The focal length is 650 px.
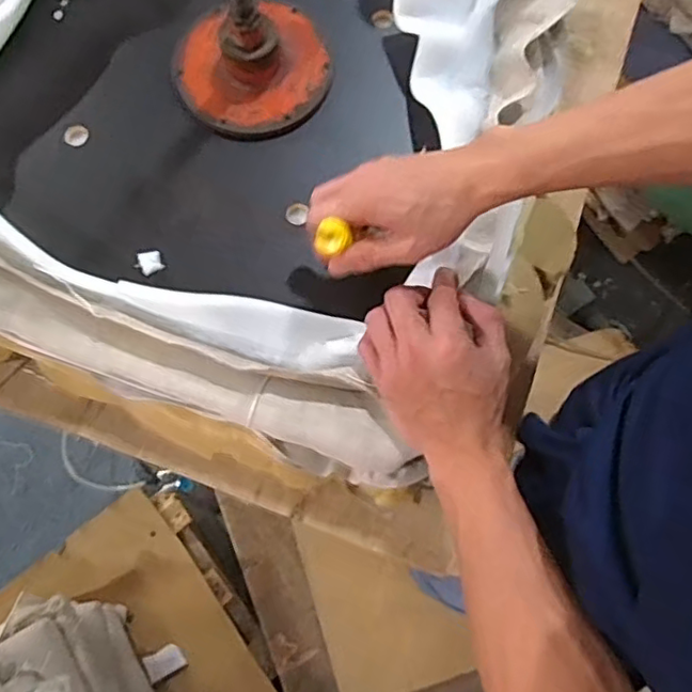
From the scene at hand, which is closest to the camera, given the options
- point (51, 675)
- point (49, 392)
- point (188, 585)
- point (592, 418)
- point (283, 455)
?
point (592, 418)

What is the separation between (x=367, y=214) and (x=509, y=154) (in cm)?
9.9

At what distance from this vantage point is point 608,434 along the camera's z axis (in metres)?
0.418

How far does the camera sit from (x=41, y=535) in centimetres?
152.6

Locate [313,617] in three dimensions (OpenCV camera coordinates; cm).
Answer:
(-6.1, 49.3, 123.6)

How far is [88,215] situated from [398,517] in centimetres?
38.0

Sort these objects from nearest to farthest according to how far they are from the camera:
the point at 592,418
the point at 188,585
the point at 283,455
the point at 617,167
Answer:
the point at 617,167
the point at 592,418
the point at 283,455
the point at 188,585

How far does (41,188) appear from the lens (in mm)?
560

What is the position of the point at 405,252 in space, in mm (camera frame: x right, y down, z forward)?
(40, -66, 434)

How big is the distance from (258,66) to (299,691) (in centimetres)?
105.9

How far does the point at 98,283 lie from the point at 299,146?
22.2 centimetres

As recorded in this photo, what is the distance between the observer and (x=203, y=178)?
590 mm

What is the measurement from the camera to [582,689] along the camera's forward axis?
0.356 meters

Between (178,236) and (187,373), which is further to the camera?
(178,236)

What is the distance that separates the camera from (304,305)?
0.534 m

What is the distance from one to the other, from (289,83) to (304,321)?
23.2 centimetres

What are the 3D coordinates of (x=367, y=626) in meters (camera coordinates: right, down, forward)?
(0.040, 0.511, 1.245)

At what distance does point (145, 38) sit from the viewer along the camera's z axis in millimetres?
597

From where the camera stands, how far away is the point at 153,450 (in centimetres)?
57.4

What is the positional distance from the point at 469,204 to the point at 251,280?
221mm

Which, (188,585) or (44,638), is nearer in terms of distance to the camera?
(44,638)

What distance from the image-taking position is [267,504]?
564mm

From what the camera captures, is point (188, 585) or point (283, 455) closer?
point (283, 455)
